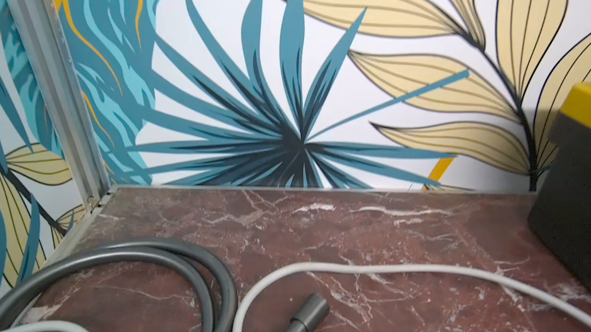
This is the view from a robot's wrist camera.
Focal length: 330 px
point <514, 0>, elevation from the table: 21.4 cm
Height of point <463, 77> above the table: 13.5 cm
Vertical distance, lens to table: 25.1 cm
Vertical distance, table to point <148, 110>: 9.1 cm
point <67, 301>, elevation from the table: 0.0 cm
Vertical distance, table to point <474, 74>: 13.9 cm
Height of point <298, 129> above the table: 6.9 cm
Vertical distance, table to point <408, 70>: 14.3 cm
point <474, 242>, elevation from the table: 0.0 cm
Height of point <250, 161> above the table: 2.1 cm
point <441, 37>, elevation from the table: 17.8 cm
